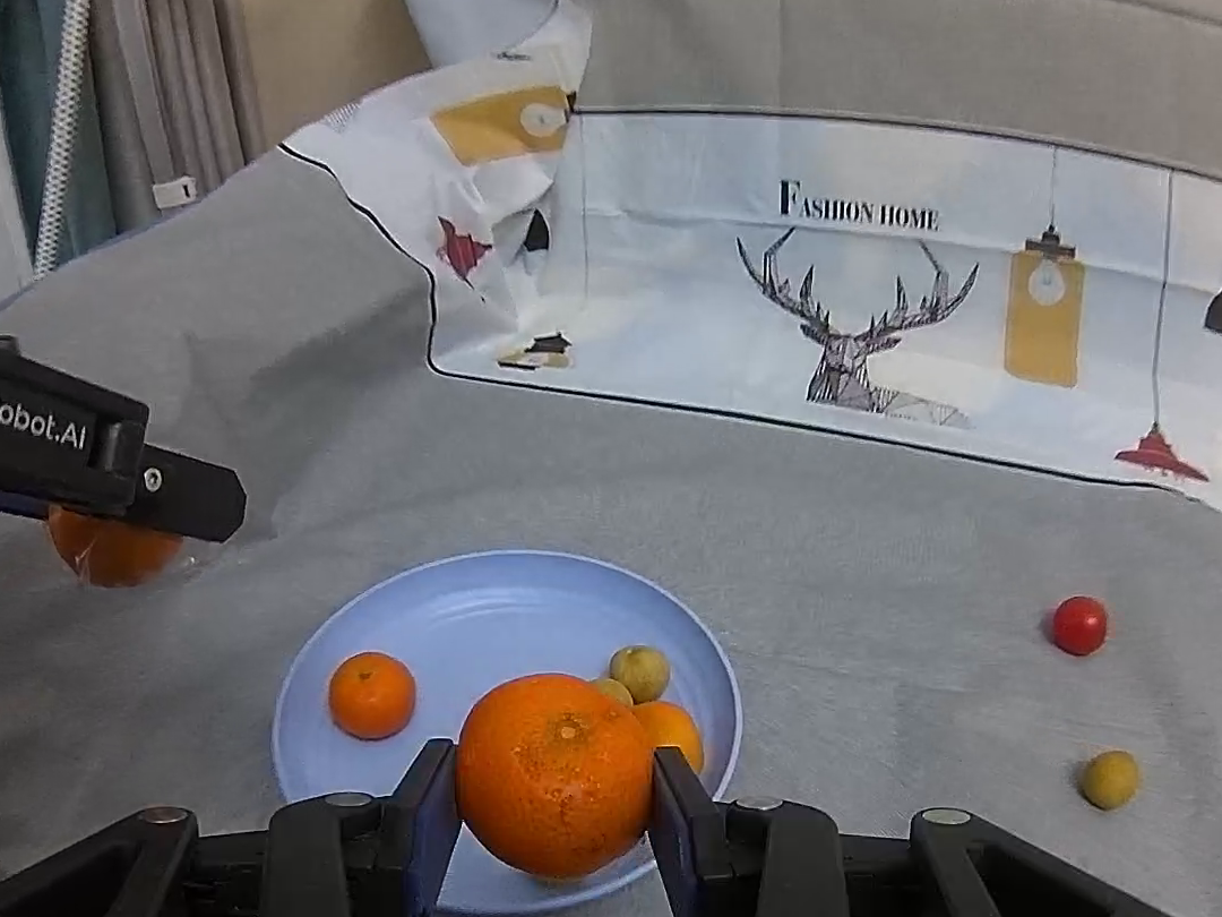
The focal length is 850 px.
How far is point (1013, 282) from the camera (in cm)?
55.7
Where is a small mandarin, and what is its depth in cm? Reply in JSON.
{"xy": [372, 696], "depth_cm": 35.0}
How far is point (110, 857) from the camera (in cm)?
7.9
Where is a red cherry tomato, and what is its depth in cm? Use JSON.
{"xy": [1079, 622], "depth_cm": 37.1}
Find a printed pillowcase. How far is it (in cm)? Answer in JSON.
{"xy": [961, 306], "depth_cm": 58.4}
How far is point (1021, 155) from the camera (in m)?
0.512
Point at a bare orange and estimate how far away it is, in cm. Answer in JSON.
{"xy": [556, 776], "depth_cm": 11.6}
